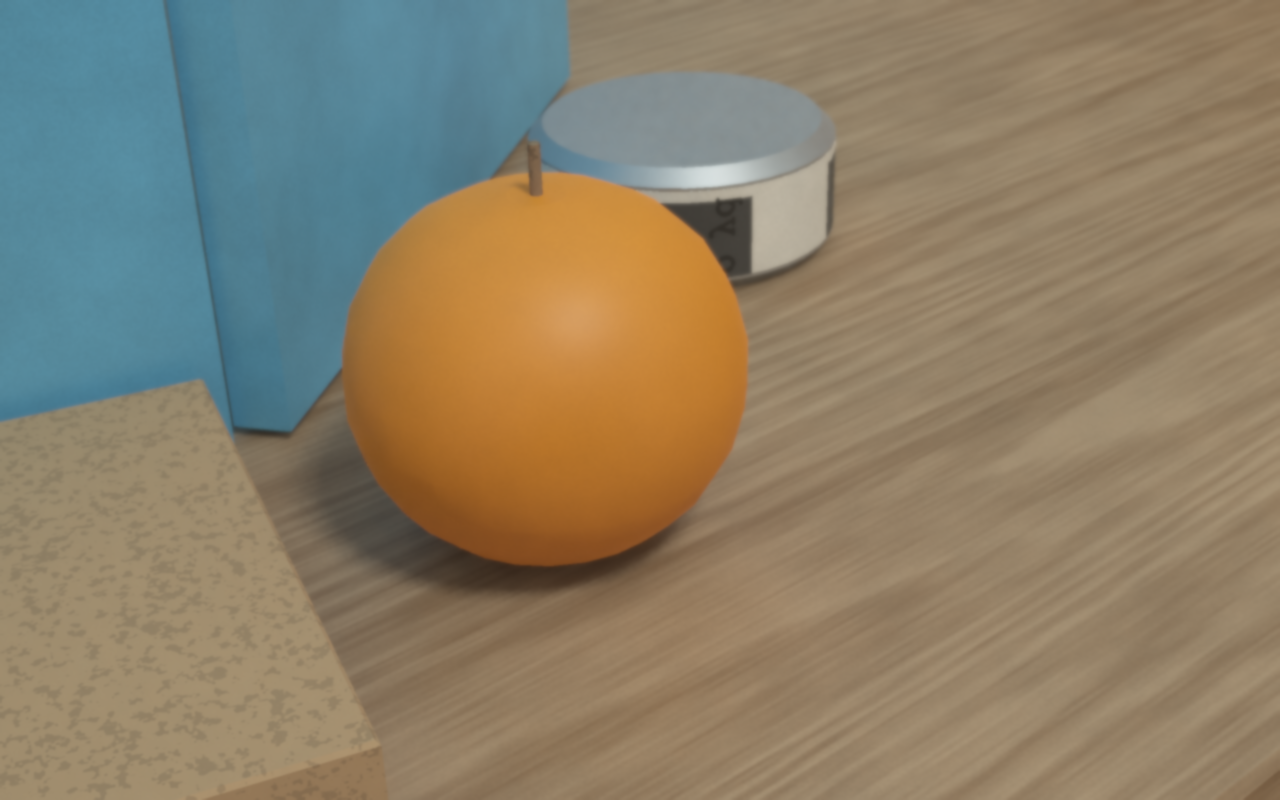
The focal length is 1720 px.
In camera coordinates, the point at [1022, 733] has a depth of 29.9 cm.
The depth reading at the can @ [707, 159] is 44.5 cm.
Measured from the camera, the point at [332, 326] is 41.0 cm away.
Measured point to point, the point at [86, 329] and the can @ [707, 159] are 16.4 cm apart.
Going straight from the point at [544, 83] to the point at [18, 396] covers 25.5 cm.
